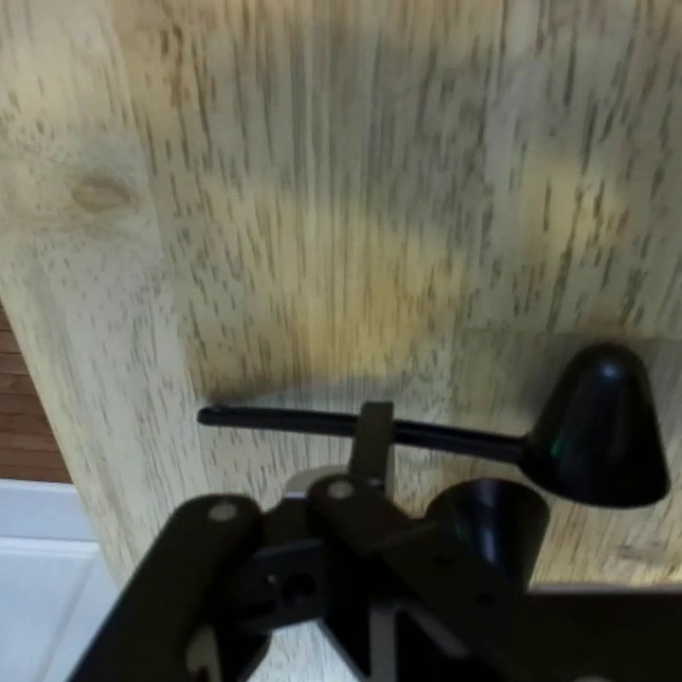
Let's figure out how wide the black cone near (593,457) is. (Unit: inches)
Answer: My estimate is 1.2 in.
